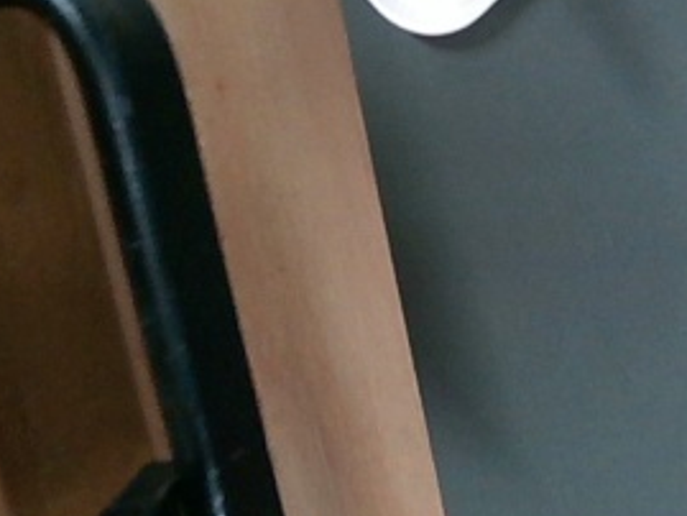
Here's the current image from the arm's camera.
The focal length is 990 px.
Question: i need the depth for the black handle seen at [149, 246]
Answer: ~13.1cm

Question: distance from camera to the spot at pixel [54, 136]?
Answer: ~15.9cm

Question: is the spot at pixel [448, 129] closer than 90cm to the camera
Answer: Yes

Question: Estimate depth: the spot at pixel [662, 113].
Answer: ~35.1cm

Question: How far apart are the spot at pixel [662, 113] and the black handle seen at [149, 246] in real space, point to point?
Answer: ~26.7cm

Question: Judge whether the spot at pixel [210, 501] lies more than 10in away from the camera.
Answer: No

